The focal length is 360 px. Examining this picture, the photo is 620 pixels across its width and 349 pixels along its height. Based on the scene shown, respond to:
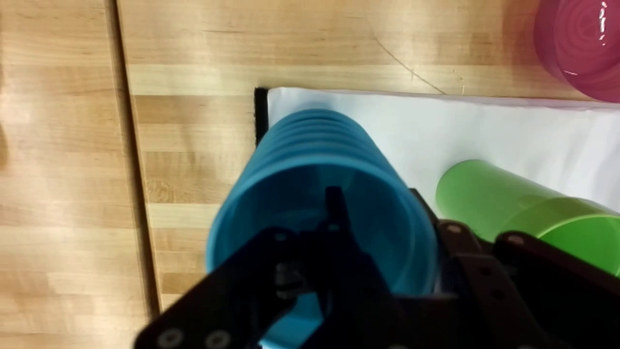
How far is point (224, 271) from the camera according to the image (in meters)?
0.100

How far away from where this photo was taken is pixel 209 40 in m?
0.311

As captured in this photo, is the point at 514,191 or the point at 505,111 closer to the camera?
the point at 514,191

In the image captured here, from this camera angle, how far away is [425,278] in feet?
0.441

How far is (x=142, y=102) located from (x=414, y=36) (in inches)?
9.89

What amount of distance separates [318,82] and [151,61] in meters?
0.150

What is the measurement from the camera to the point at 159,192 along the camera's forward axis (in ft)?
1.151

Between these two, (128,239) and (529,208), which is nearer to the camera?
(529,208)

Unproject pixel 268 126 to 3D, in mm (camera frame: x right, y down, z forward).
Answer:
(-38, -44, 324)

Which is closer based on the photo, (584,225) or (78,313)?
(584,225)

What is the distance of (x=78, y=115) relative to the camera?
1.086ft

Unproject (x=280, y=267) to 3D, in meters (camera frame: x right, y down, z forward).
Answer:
(-0.009, 0.029, 0.110)

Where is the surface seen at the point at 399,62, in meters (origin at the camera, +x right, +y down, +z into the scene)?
(0.079, -0.099, 0.314)

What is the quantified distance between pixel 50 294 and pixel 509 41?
521 mm

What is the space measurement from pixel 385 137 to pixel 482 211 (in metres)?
0.112

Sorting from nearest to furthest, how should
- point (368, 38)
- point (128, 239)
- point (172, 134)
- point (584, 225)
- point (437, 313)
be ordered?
point (437, 313), point (584, 225), point (368, 38), point (172, 134), point (128, 239)

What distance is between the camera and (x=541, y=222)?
0.652 feet

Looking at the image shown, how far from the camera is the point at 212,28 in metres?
0.308

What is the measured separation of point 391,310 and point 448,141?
279 mm

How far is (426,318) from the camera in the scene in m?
0.087

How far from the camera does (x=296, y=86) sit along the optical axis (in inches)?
12.61

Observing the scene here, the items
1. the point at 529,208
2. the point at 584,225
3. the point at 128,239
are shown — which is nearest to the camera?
the point at 529,208

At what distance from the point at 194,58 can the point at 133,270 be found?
228mm
